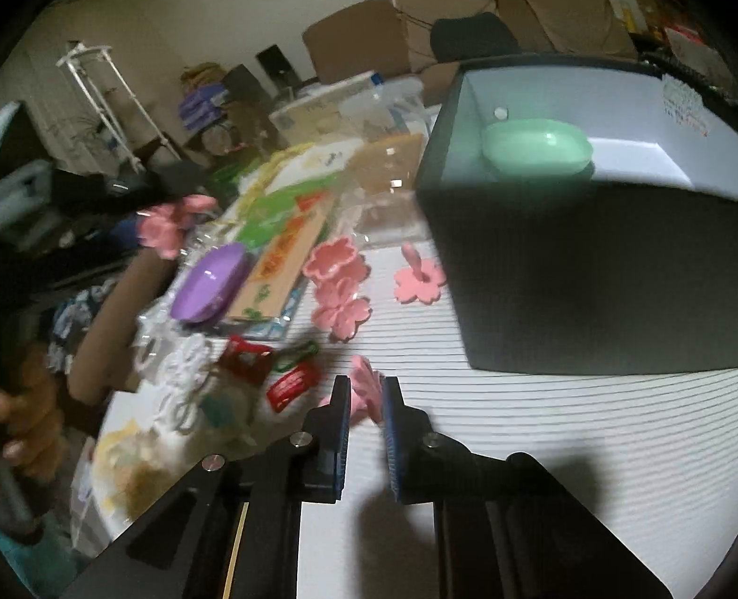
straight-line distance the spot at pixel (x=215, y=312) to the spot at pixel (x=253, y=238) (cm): 15.2
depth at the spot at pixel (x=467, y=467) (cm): 6.5
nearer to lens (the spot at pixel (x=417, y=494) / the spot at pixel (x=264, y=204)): spot at pixel (x=417, y=494)
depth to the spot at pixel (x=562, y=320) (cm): 9.4
